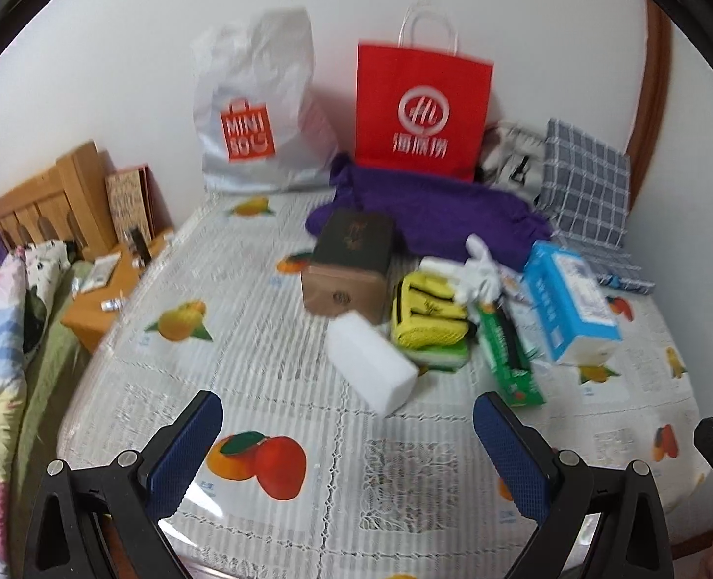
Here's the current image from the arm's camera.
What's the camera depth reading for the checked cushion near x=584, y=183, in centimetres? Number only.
42.5
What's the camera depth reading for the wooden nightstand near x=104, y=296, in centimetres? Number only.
53.4
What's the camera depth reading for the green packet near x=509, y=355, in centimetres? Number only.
26.5
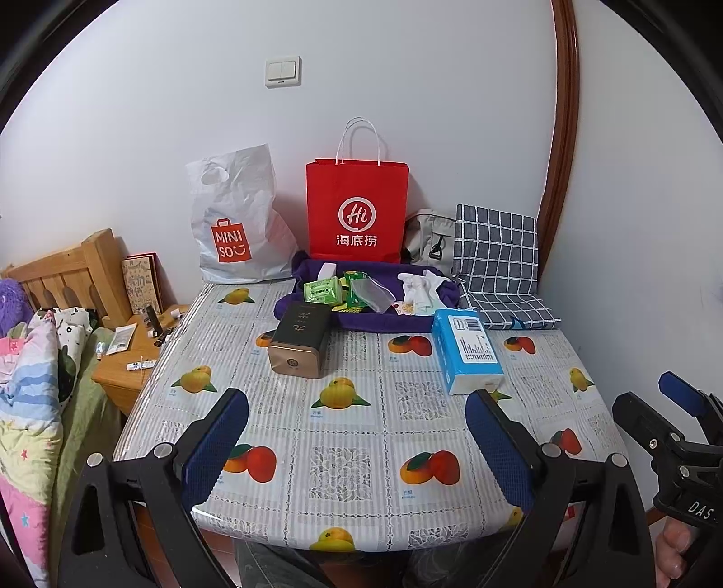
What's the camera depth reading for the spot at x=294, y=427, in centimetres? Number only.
36.4
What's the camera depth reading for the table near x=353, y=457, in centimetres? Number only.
33.6
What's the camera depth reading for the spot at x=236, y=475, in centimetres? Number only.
29.6
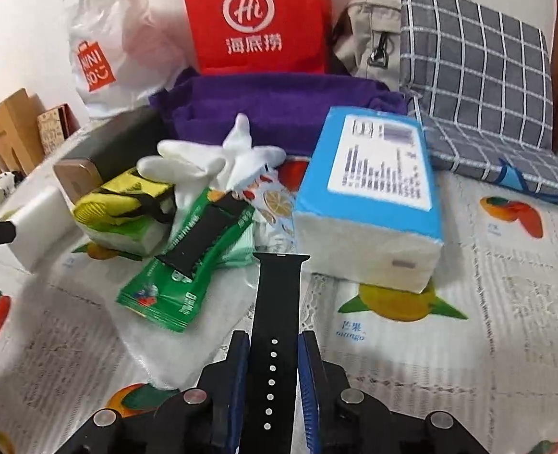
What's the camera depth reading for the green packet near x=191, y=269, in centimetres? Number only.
18.8
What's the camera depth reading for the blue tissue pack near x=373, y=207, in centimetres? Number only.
16.2
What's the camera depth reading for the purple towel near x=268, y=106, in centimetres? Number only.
41.7
